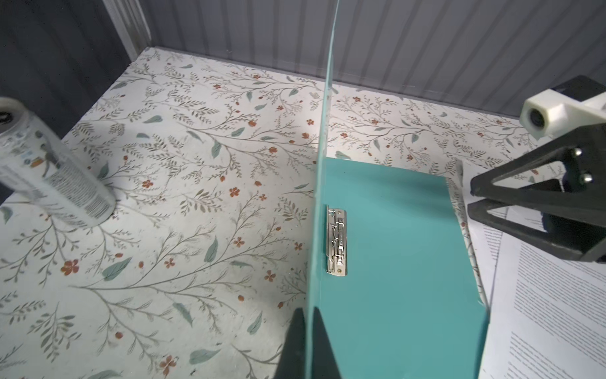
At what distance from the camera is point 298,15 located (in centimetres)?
48.9

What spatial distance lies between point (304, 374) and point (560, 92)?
0.998ft

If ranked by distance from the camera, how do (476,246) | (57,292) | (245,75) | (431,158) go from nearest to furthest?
(57,292), (476,246), (431,158), (245,75)

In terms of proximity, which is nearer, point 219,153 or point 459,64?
point 219,153

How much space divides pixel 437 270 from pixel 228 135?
0.404 metres

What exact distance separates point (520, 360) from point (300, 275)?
0.970 ft

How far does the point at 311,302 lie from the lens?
0.291ft

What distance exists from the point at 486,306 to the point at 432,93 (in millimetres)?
489

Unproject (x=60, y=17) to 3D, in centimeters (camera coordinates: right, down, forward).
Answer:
(-40.7, -26.9, 38.4)

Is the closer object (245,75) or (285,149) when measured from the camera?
(285,149)

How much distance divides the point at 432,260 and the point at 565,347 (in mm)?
190

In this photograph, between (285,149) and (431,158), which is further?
(431,158)

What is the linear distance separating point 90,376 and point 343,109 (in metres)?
0.535

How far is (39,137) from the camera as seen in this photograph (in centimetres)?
20.9

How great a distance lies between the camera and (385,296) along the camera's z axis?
29.6cm

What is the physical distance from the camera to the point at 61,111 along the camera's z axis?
401mm

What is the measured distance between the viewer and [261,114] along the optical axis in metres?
0.456

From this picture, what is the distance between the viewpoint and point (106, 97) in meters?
0.422

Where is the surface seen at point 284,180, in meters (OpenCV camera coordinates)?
(-0.031, -0.013, 0.377)

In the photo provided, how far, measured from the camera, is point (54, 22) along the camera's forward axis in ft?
1.235

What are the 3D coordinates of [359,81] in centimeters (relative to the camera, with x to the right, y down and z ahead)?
(14.9, -26.3, 58.9)

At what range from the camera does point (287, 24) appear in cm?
50.6

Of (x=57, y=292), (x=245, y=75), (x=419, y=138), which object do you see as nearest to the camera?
(x=57, y=292)
